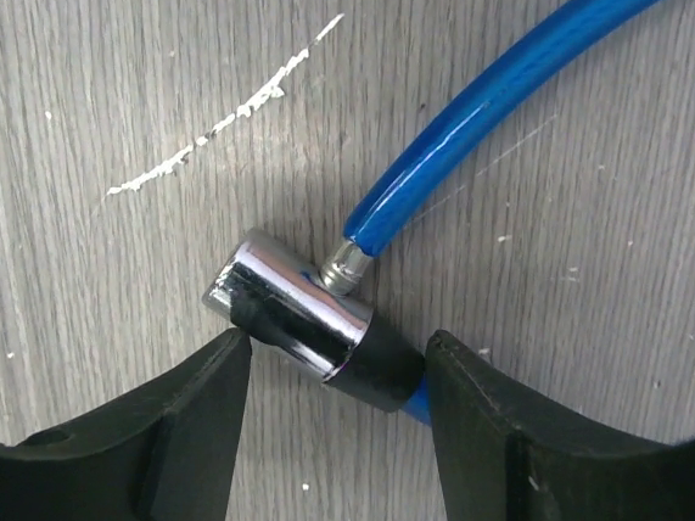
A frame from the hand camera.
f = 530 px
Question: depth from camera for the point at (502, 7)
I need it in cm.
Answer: 13.3 cm.

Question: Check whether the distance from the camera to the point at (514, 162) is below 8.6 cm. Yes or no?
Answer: No.

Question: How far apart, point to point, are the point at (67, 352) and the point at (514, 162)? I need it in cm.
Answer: 14.5 cm.

